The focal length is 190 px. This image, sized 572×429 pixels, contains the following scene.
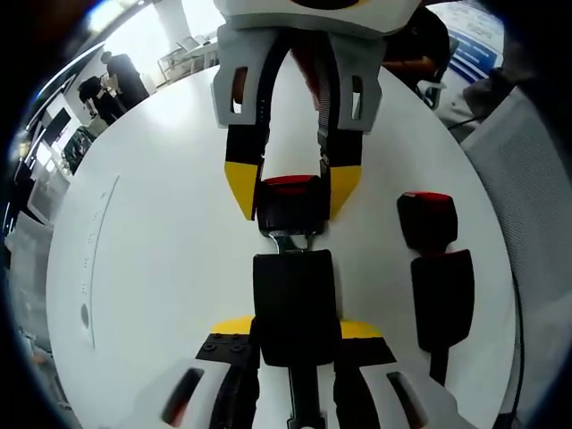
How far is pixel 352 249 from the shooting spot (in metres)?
0.143

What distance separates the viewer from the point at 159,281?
0.470ft

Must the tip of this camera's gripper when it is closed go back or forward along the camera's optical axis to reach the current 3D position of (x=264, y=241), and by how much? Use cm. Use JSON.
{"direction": "forward", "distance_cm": 3.6}

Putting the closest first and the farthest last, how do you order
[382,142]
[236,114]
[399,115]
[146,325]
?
[236,114] < [146,325] < [382,142] < [399,115]

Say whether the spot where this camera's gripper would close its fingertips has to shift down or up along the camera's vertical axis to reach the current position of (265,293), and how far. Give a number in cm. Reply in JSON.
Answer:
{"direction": "up", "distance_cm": 2.0}

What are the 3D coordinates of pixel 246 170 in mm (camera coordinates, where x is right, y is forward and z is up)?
(-30, 110, 36)

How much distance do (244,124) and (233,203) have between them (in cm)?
8.6

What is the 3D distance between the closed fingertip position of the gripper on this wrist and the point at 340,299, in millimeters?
34

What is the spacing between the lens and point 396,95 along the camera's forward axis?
0.773 feet

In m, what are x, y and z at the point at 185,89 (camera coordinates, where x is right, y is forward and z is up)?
(-0.272, 0.320, 0.346)

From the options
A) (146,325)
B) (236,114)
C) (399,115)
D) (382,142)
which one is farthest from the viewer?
(399,115)

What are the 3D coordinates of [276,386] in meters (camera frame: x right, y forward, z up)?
(-0.014, 0.106, -0.120)

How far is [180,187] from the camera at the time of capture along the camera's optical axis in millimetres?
183

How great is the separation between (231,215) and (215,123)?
0.528ft

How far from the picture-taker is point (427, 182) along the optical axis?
16.2 centimetres

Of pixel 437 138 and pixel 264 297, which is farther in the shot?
pixel 437 138

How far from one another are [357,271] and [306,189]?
0.072 meters

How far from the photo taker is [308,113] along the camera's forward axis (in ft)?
0.698

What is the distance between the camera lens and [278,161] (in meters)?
0.183

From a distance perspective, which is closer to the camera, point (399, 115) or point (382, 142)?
point (382, 142)

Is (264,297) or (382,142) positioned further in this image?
(382,142)

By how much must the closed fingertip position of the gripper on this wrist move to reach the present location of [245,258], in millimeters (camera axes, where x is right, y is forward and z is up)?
(-43, 31, 34)

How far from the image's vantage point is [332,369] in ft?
0.359

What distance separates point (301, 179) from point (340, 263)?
0.070 meters

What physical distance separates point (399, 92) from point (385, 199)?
0.261 m

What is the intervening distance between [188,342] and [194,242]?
0.300ft

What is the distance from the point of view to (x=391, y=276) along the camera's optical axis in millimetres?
132
